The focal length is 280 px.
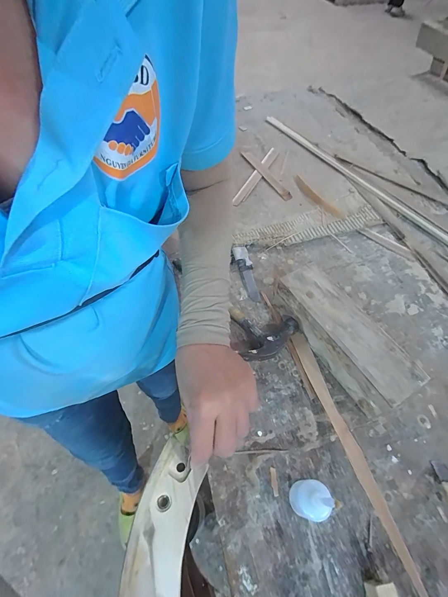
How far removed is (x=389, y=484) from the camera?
31.6 centimetres

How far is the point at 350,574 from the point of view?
0.28 metres

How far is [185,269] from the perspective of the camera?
1.087ft

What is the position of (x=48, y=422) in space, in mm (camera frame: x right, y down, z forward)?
(-282, 199, 443)

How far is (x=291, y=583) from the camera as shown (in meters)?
0.27

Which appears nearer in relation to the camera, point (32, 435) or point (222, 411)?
point (222, 411)

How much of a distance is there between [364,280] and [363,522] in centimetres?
33.8

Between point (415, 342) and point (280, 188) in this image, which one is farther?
point (280, 188)

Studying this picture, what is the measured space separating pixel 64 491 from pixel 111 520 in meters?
0.21

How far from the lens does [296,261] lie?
50.2 centimetres

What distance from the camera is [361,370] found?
328 mm

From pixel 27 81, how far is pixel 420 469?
494mm

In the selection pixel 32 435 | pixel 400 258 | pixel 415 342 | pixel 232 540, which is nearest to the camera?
pixel 232 540

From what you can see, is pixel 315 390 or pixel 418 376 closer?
pixel 418 376

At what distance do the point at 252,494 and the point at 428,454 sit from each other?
0.22 metres

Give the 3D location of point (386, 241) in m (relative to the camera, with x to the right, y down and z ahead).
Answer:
(0.309, -0.109, 0.526)

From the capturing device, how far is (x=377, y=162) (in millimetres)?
668

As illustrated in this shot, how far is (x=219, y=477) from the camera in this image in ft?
1.04

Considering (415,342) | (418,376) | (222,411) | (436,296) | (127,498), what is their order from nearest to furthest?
1. (222,411)
2. (418,376)
3. (415,342)
4. (436,296)
5. (127,498)

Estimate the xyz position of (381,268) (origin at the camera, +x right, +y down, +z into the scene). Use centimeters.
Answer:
(28.1, -5.3, 49.2)

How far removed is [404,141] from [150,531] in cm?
104.0

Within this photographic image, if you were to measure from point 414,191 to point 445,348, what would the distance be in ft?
1.20

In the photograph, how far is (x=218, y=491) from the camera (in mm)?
311
